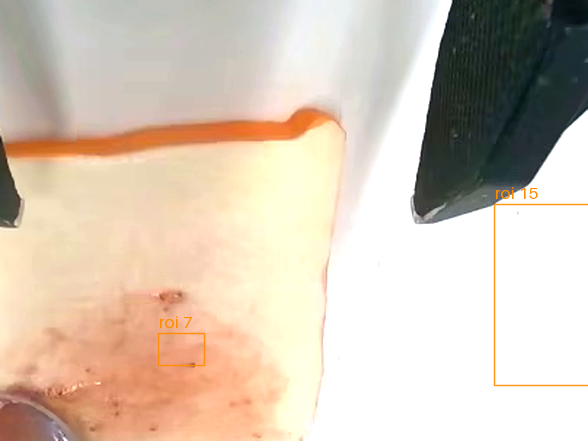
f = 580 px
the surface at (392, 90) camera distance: 146 mm
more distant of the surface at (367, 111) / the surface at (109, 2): the surface at (367, 111)
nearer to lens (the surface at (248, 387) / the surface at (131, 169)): the surface at (131, 169)
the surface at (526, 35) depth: 65 mm
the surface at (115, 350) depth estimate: 145 mm
